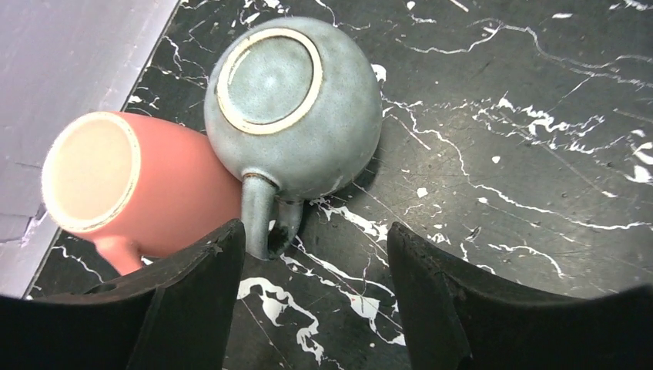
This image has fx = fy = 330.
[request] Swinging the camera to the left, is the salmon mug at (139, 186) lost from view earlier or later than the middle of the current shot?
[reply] Later.
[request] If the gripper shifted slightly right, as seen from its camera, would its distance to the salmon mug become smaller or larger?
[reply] Larger.
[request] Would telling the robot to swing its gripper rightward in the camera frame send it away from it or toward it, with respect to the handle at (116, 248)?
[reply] Away from it.
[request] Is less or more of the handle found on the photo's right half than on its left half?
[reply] Less.
